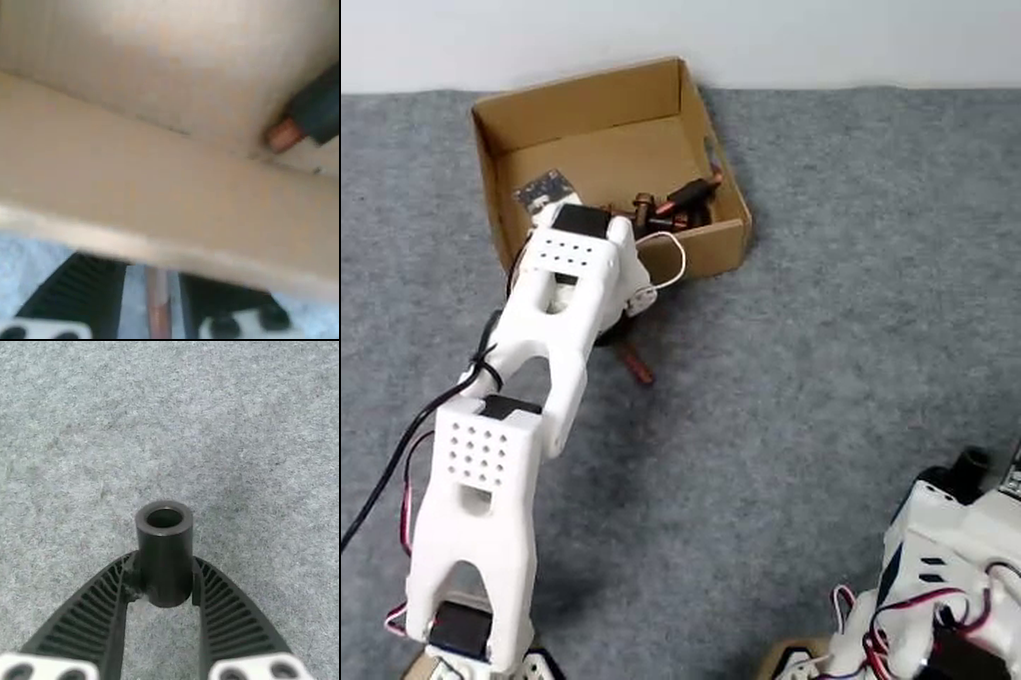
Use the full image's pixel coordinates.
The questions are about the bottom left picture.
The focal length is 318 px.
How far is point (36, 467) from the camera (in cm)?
27.3
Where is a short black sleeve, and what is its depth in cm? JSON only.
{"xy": [163, 554], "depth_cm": 11.1}
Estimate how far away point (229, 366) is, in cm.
31.6
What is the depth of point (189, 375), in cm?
31.2
